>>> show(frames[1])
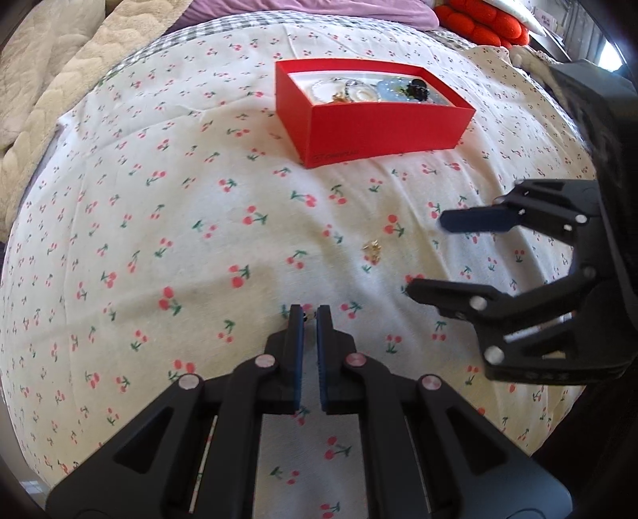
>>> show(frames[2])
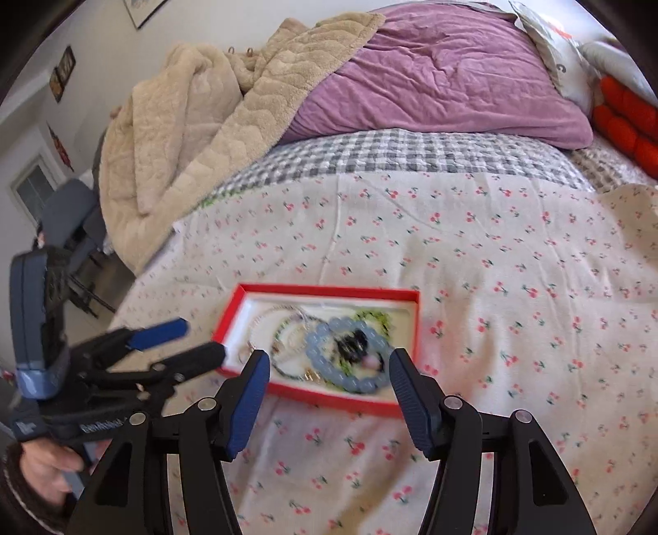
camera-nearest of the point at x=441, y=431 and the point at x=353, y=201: the point at x=441, y=431
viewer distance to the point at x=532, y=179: 9.7 inches
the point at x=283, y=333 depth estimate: 8.8 inches
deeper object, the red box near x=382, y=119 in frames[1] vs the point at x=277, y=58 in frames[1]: the point at x=277, y=58 in frames[1]
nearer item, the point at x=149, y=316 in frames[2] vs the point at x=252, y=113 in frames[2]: the point at x=149, y=316 in frames[2]
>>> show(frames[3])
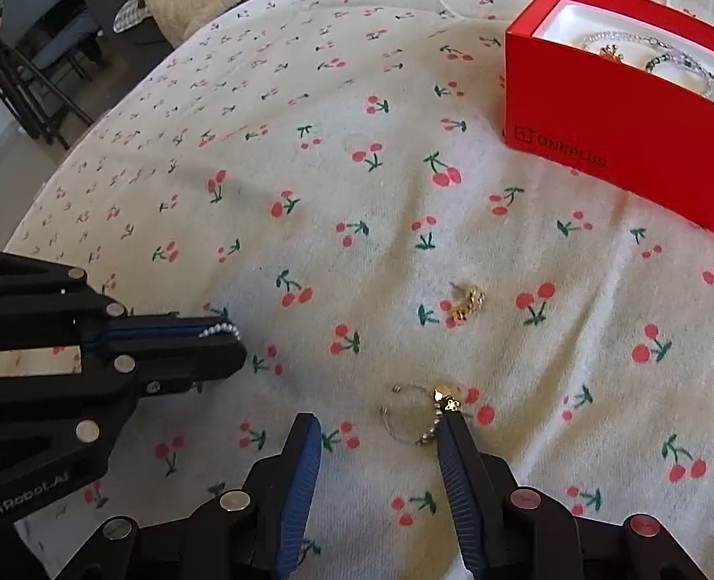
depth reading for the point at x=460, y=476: 3.3 inches
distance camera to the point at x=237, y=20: 14.4 inches
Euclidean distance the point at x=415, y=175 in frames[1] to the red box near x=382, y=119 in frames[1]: 2.2 inches
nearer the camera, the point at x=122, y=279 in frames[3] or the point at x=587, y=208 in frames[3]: the point at x=587, y=208 in frames[3]
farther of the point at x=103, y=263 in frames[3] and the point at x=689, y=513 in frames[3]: the point at x=103, y=263 in frames[3]
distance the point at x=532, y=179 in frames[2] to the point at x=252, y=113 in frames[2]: 24.0 inches
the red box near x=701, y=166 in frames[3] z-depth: 4.0 inches
